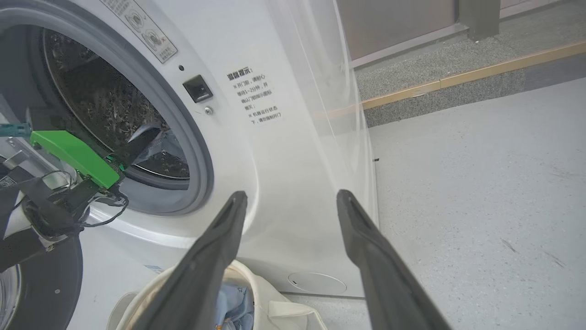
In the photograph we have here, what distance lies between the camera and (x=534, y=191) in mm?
460

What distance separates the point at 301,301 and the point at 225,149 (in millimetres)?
395

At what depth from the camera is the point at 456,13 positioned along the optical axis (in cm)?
80.3

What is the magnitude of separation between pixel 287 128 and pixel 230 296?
322 millimetres

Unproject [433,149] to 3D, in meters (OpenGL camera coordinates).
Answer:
(0.430, 0.046, -0.667)

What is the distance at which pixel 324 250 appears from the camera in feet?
1.07

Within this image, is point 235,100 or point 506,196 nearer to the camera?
point 235,100

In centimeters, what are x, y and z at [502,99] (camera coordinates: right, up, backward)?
(68.6, 21.3, -69.7)

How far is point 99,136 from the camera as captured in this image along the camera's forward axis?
414 mm

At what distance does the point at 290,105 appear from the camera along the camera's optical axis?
0.595ft

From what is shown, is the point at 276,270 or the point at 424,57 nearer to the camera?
the point at 276,270

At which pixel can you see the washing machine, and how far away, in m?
(274, 160), 0.225 m

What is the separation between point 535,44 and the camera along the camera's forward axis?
0.64m

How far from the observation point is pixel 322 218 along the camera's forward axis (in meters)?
0.27

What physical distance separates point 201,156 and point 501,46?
0.99 metres

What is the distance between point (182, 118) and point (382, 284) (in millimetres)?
238

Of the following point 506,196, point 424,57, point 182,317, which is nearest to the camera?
point 182,317

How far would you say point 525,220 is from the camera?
1.403 ft
